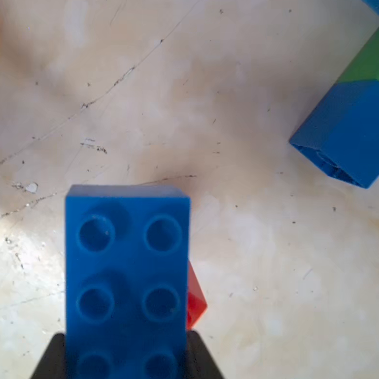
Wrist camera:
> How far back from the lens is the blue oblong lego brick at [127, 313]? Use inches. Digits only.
3.2
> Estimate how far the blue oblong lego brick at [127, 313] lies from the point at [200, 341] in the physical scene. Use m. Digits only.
0.025
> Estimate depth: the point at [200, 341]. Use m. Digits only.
0.096
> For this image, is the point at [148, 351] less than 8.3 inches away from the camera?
yep
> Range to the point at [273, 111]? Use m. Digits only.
0.199
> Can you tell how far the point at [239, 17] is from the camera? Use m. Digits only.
0.184
